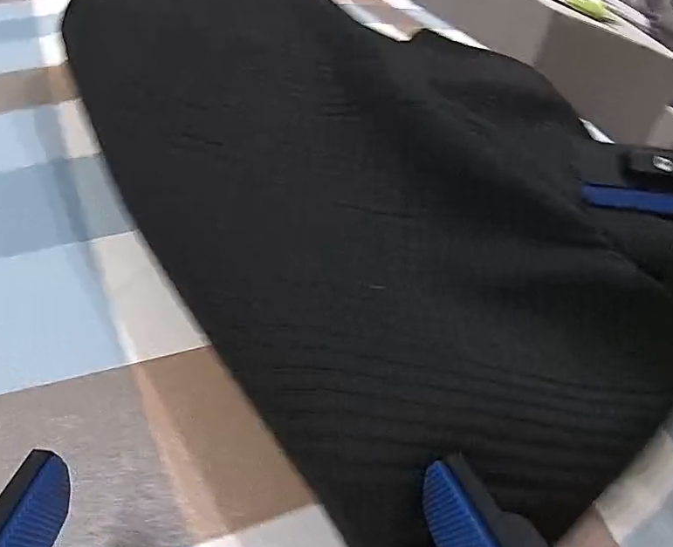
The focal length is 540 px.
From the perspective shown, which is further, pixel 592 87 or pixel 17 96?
pixel 592 87

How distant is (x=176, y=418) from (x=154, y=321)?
1.83 inches

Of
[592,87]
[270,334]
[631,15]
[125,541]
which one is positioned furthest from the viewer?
[631,15]

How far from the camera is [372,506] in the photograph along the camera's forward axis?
0.15m

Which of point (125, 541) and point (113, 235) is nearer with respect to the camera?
point (125, 541)

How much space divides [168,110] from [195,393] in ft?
0.47

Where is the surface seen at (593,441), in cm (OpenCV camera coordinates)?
(9.1, 5.5, 16.5)

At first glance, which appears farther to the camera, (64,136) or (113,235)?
(64,136)

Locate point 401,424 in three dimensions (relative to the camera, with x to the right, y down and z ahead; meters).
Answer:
(0.021, 0.046, 0.160)

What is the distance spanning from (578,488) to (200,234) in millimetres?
173

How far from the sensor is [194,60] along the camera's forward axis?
10.62 inches

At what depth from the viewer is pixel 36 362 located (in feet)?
0.59

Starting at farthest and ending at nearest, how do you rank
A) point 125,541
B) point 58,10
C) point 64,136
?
point 58,10, point 64,136, point 125,541

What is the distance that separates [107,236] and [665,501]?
0.983ft

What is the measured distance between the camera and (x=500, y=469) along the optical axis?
6.17 inches

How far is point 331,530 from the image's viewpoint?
16.5cm

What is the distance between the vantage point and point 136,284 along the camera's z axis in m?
0.22

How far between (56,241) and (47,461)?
0.525 feet

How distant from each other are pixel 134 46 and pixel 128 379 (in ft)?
0.64

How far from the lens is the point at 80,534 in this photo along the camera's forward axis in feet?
0.46

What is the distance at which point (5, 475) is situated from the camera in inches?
5.69

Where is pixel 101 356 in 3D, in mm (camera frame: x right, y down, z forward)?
(-89, 31, 190)

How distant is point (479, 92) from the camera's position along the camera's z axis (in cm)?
38.3
